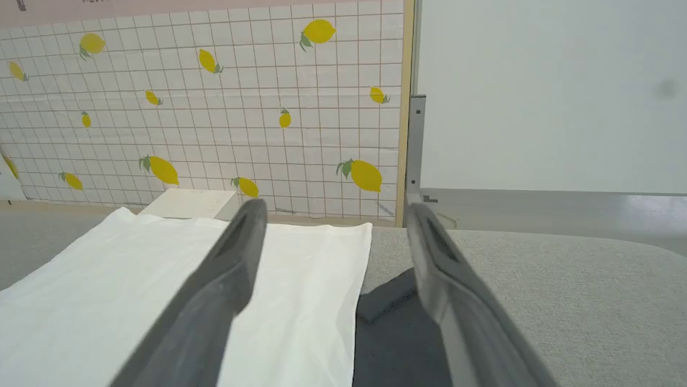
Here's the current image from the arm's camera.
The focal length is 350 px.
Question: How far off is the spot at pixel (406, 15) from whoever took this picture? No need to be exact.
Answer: 74 centimetres

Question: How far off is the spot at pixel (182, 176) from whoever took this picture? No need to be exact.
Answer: 100 centimetres

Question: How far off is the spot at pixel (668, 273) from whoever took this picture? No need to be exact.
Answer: 36 centimetres

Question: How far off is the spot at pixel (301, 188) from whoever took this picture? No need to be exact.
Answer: 96 centimetres

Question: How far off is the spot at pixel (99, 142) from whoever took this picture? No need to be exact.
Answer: 98 centimetres

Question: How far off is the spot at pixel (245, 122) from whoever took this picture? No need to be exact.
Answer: 89 centimetres

